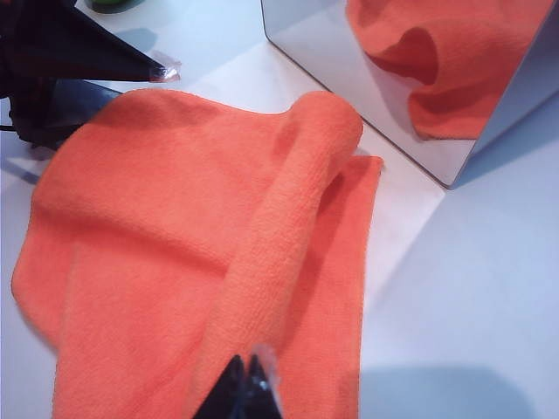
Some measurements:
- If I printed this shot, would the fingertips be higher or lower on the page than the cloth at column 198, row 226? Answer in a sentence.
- In the shot, the fingertips appear lower than the cloth at column 198, row 226.
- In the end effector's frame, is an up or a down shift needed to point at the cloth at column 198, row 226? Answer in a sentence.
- To aim directly at the cloth at column 198, row 226, the end effector must shift, in its own frame, down.
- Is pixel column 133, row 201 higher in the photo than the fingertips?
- Yes.
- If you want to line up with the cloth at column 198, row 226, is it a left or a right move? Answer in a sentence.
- For alignment with the cloth at column 198, row 226, the direction of travel is left.
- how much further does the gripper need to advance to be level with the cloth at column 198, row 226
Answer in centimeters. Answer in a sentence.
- The forward distance from the fingertips along the gripper's pointing direction to the cloth at column 198, row 226 is 14.1 cm.
